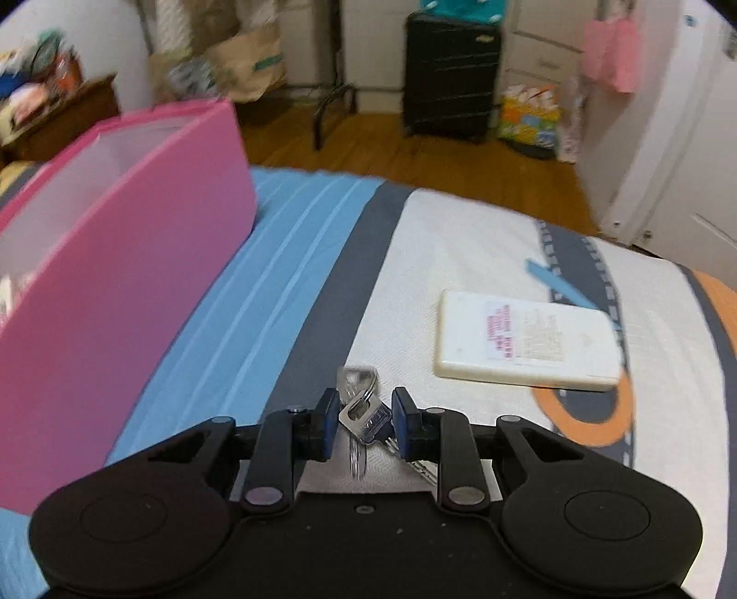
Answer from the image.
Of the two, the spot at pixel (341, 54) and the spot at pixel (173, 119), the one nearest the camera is the spot at pixel (173, 119).
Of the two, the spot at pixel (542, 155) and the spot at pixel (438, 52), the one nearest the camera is the spot at pixel (438, 52).
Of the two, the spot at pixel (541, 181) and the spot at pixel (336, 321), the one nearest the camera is the spot at pixel (336, 321).
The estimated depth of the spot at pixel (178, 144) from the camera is 16 centimetres.
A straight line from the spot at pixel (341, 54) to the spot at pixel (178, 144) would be 144 centimetres long.
